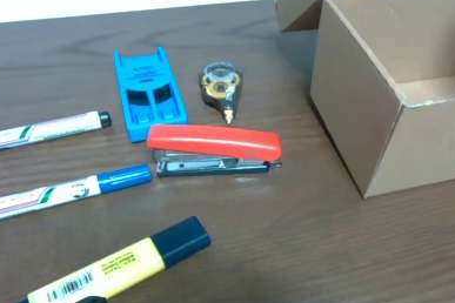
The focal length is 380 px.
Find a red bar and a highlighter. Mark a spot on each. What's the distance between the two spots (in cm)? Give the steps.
Red bar: pixel (233, 142), depth: about 29.9 cm
Highlighter: pixel (126, 267), depth: about 23.6 cm
Difference across the image: about 10.2 cm
Depth difference = 29.9 - 23.6 = 6.3 cm
Straight-line distance = sqrt(difference across the image^2 + depth difference^2) = sqrt(10.2^2 + 6.3^2) = 12.0 cm
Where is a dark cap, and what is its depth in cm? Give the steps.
Location: (181, 240)
Edges: (159, 252), (203, 230)
Span in the image = sqrt((203 - 159)^2 + (252 - 230)^2) = 49 px
Physical span: about 3.1 cm
Depth = focal length * physical span / span in the image = 380 * 3.1 / 49 = 24.0 cm
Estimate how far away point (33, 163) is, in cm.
31.4
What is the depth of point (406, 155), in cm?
27.2
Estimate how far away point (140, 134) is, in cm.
33.4
